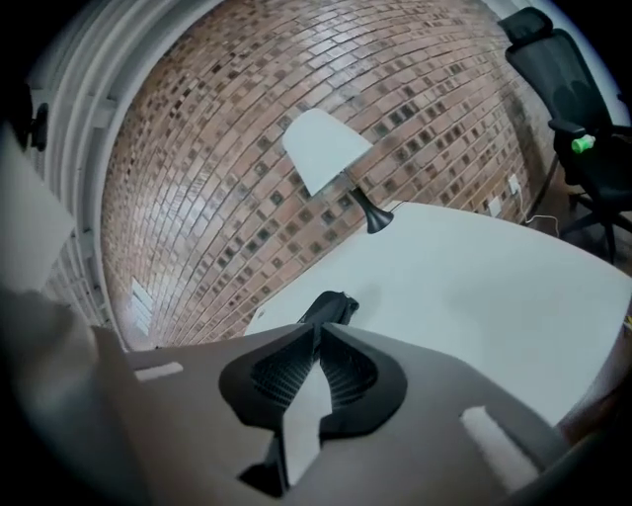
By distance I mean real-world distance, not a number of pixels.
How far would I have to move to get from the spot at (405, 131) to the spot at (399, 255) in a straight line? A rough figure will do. 0.49 m
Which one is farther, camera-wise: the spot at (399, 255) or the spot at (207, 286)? the spot at (207, 286)
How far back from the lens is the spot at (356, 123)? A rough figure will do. 0.42 m
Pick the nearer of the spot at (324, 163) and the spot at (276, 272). the spot at (324, 163)
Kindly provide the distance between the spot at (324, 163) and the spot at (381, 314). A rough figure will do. 0.32 m
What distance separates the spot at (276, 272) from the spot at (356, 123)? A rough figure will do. 0.67 m
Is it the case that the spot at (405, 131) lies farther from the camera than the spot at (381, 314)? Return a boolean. true
